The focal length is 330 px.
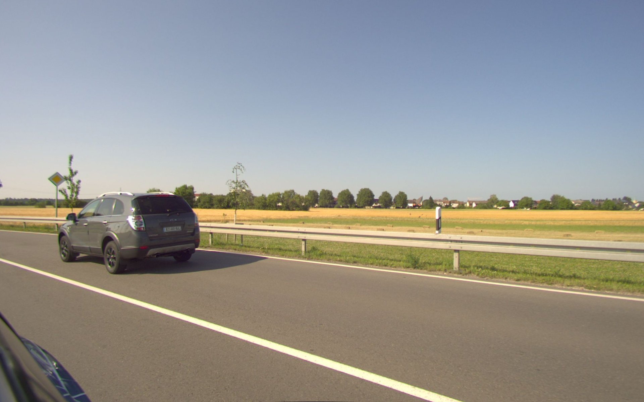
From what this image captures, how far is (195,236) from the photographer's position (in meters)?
6.50

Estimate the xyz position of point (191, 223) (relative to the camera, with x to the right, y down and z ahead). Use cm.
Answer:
(-241, 44, 639)

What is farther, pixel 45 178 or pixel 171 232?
pixel 45 178

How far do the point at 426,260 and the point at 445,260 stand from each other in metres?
1.29

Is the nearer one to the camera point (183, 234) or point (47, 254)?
point (183, 234)

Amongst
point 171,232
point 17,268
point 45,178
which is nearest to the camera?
point 171,232

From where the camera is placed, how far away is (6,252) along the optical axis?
11.2m

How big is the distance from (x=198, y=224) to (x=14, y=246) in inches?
420

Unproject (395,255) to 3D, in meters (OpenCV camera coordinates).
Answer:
(5.87, 4.05, 24.88)

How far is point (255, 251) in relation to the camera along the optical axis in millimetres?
10104

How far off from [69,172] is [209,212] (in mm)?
21195

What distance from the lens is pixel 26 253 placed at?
10809mm

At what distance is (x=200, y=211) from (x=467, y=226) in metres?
63.7

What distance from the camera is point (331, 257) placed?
23.0 m

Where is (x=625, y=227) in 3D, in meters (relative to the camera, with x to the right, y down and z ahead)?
(51.88, 4.51, 56.28)

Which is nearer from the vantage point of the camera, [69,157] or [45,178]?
[45,178]

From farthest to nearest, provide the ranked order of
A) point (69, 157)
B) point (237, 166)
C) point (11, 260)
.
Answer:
point (69, 157), point (237, 166), point (11, 260)

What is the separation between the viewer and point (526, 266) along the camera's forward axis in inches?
807

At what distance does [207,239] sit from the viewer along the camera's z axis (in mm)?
6724

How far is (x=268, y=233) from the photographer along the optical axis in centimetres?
985

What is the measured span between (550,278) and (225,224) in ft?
58.4

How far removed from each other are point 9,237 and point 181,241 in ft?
52.9

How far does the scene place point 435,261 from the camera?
74.5 ft
